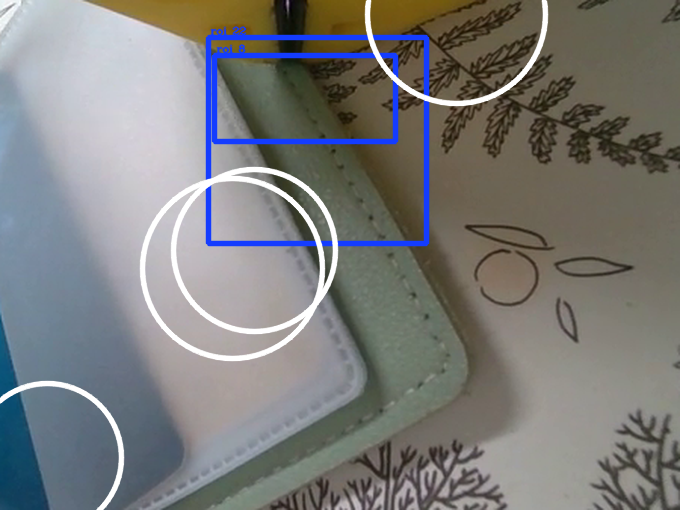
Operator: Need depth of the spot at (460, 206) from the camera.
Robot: 7.8 cm
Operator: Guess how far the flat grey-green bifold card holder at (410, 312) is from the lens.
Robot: 7.7 cm
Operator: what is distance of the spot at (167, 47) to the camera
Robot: 10.1 cm
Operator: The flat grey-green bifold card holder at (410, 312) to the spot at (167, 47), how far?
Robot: 6.3 cm
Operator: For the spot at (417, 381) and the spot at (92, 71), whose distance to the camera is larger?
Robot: the spot at (92, 71)
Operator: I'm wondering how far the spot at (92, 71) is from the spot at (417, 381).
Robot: 8.2 cm
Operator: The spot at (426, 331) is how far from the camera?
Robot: 7.6 cm
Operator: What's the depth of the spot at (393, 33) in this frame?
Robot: 8.0 cm
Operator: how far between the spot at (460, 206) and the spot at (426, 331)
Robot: 1.7 cm
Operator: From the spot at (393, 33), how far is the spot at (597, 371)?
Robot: 5.0 cm
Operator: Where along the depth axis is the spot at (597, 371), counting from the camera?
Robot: 6.8 cm
